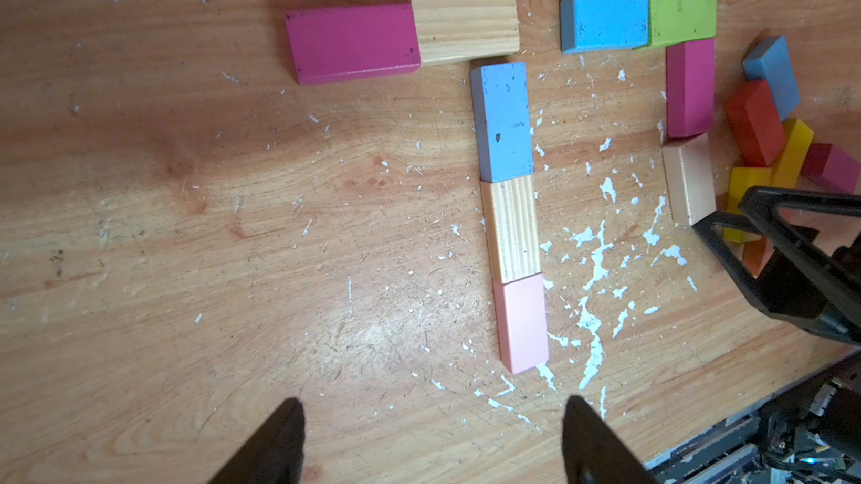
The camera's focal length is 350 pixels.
Query: How far does the plain wood block at (468, 25) lie from the point of view of this shot? Give it in inches. Format: JSON
Result: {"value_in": 7.3}
Query: Which horizontal and vertical shift centers the end effector on the plain wood block at (468, 25)? Give it in inches. Format: JSON Use signs: + is left and up.
Result: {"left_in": -0.7, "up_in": 3.5}
Query: I want to know the distance between the gripper fingertips and the pale pink block at (520, 303). Give it in inches. Format: JSON
Result: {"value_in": 5.5}
Query: Where does the dusty blue block at (503, 139) sit, left or right, with respect to the gripper? Format: JSON
Result: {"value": "right"}
